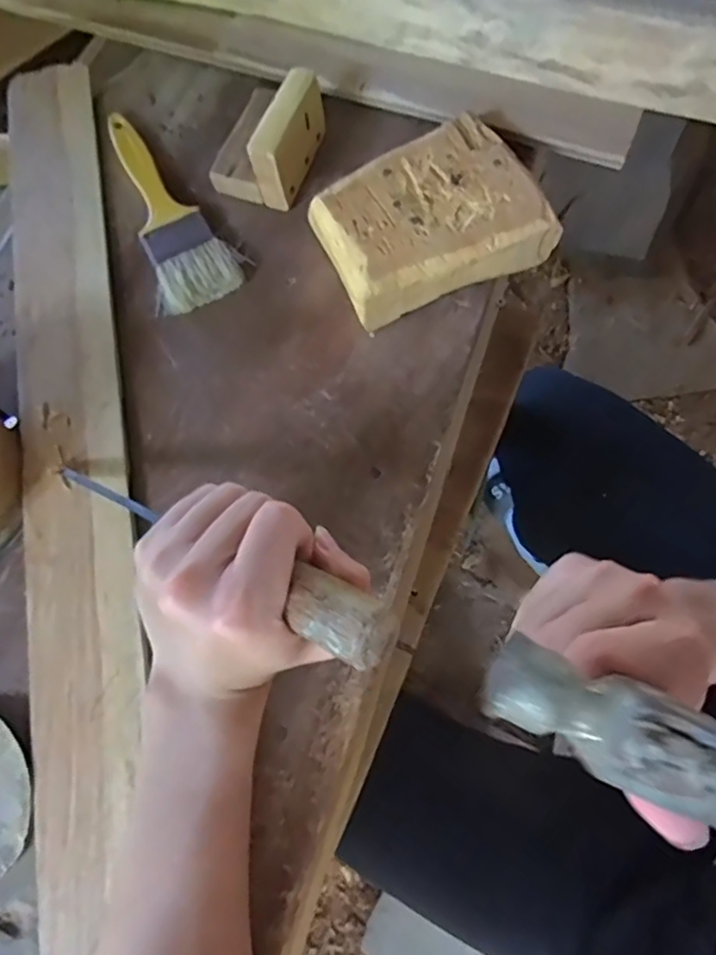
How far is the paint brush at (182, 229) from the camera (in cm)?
42.5
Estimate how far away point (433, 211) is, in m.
0.372
